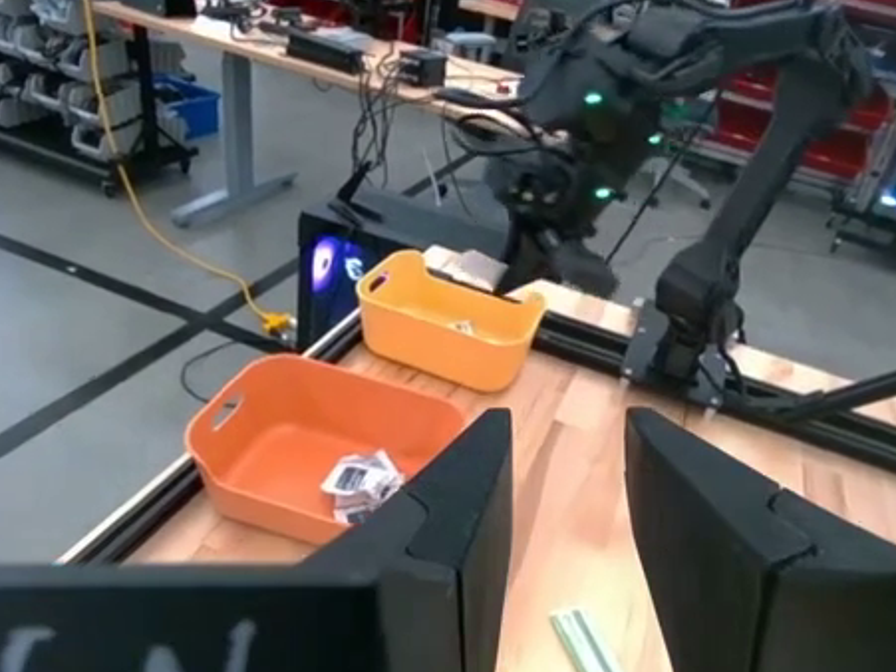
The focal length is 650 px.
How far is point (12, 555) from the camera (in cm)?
132.2
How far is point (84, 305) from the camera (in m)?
2.05
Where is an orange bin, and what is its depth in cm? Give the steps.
Pixel: (298, 414)
Edge pixels: (292, 535), (342, 370)
Size in pixels = √((342 - 292)² + (535 - 370)²) = 172 px
Actual size ≈ 15.2 cm
Distance = focal length · actual size / size in pixels = 650 · 15.2 / 172 = 57.4 cm
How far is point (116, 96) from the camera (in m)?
2.53
